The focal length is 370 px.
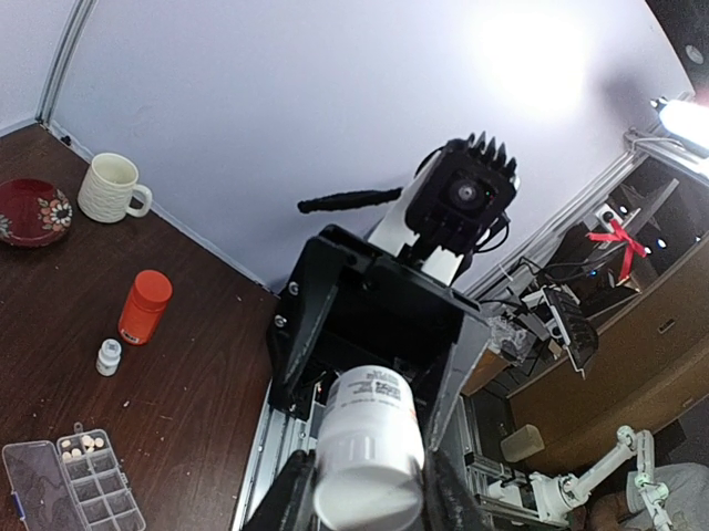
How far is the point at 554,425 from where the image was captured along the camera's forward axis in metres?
2.431

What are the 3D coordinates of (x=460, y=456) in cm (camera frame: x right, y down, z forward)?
(22.2, 41.8, 78.0)

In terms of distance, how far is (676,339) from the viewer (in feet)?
6.391

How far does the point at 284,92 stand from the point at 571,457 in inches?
112.14

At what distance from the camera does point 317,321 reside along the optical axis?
147mm

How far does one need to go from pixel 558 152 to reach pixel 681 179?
240 mm

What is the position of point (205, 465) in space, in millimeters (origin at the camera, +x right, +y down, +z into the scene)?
(-208, 247, 415)

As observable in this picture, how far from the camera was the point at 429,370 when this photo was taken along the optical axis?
0.189 meters

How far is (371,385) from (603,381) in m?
2.913

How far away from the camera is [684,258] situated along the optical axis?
2.189 meters

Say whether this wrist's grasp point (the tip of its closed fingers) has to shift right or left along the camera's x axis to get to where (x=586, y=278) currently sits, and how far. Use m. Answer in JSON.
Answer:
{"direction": "right", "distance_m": 0.360}

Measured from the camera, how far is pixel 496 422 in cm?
262.2

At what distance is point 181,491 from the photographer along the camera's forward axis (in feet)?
1.204

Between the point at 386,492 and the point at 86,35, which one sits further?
the point at 86,35

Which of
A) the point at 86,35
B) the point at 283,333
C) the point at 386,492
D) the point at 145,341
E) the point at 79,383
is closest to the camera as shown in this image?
the point at 386,492

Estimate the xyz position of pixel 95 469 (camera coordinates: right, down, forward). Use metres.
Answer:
(-0.302, 0.217, 0.305)

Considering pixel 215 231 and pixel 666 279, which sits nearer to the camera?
pixel 215 231

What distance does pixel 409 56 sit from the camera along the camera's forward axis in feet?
1.780

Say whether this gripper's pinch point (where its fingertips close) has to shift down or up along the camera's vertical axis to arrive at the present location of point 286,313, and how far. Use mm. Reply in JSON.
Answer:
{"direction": "up", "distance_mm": 33}

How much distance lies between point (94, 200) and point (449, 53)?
2.095ft

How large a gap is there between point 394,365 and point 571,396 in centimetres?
290.4

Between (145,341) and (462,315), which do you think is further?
(145,341)

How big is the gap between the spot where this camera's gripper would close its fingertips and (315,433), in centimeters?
52.8

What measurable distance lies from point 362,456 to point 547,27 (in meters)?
0.695

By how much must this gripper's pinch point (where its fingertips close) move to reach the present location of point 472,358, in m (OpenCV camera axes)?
(0.049, -0.014, 0.074)

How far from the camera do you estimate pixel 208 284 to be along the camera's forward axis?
634mm

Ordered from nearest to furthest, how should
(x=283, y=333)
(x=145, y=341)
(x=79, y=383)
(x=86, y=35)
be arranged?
(x=283, y=333) < (x=79, y=383) < (x=145, y=341) < (x=86, y=35)
